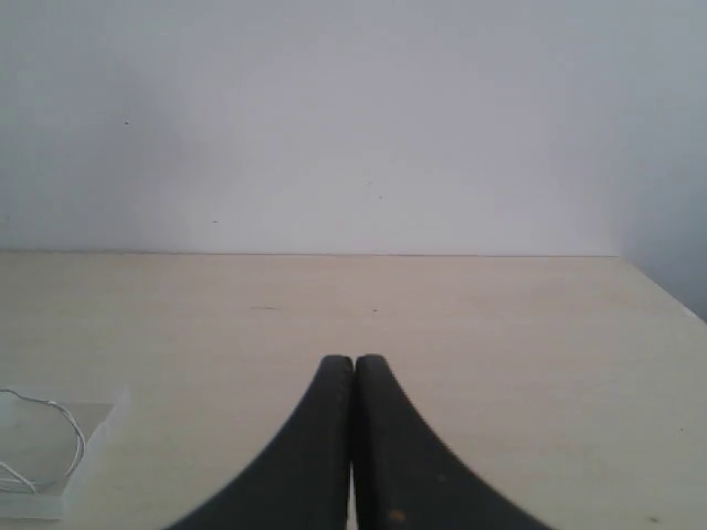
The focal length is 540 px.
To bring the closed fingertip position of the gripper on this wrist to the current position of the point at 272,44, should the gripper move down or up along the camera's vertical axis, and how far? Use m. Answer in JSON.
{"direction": "up", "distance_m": 0.241}

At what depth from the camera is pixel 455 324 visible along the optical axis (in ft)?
1.82

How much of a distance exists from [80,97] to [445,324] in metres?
0.46

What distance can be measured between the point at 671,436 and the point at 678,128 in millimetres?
375

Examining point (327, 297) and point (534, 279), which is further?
point (534, 279)

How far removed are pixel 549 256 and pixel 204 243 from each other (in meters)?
0.44

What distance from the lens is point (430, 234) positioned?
68.5 cm

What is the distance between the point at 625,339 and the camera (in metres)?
0.54

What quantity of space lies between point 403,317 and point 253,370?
0.17m

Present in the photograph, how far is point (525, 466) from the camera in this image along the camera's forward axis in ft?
1.26

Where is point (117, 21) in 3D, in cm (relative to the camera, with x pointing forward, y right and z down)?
(56.3, -24.0, -22.8)

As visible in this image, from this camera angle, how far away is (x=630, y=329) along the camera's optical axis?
1.833ft

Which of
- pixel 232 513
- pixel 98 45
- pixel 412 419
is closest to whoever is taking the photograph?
pixel 232 513

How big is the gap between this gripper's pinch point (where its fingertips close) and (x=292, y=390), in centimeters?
34.6

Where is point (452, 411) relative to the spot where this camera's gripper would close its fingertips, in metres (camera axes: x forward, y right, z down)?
(0.314, 0.080, 0.101)

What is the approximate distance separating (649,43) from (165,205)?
0.57 m

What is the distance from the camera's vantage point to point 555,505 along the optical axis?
13.98 inches

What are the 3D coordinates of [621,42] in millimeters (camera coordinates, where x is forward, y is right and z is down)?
(584, 286, -214)

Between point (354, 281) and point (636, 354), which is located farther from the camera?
point (354, 281)

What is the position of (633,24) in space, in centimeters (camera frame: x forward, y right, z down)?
(57.7, 29.5, -23.0)

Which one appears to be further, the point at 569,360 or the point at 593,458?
the point at 569,360

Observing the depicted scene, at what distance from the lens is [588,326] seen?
1.839 feet

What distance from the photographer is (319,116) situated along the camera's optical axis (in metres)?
0.61

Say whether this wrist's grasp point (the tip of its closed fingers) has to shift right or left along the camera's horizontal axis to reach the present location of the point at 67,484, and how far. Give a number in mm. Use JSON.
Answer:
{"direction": "left", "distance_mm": 183}

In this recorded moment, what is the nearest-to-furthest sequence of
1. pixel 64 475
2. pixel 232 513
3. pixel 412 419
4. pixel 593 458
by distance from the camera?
pixel 232 513 < pixel 412 419 < pixel 64 475 < pixel 593 458

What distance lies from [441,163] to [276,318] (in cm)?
26.4

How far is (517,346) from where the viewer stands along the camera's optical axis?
522mm
